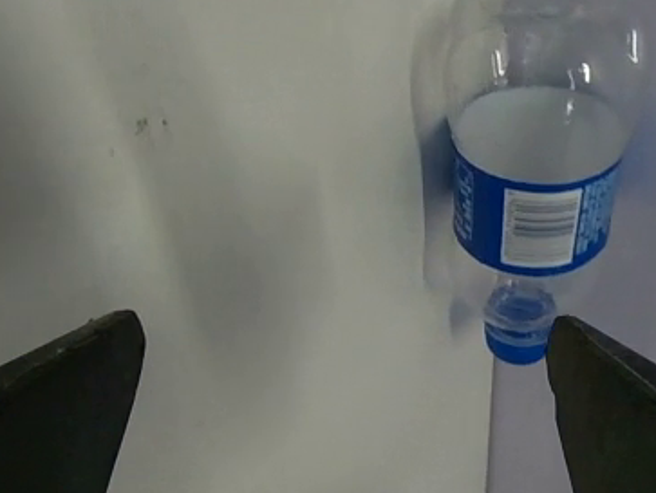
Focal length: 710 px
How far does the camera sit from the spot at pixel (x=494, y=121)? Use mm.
223 mm.
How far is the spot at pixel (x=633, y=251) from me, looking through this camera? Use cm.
Roughly 27.6 cm.
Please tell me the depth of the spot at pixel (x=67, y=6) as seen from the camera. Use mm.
About 140 mm from the camera.
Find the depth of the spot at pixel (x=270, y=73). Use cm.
That's 18.4 cm.
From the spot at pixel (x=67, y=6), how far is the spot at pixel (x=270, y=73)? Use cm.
Roughly 5.6 cm.
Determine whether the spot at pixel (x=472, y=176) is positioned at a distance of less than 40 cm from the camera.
Yes.
